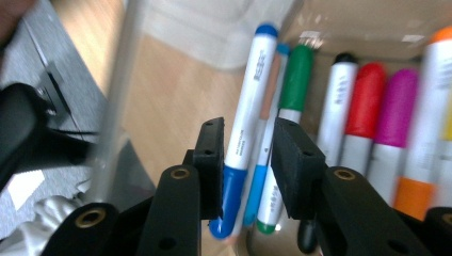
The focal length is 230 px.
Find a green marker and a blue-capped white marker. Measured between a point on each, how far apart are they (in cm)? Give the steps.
Green marker: pixel (292, 80), depth ≈ 16.1 cm
Blue-capped white marker: pixel (253, 90), depth ≈ 14.2 cm
Difference across the image ≈ 3.1 cm
Depth difference = 16.1 - 14.2 = 1.9 cm
Total distance = sqrt(difference across the image^2 + depth difference^2) = sqrt(3.1^2 + 1.9^2) = 3.6 cm
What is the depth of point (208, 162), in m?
0.074
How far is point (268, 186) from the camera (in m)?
0.161
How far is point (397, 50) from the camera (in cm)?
15.5
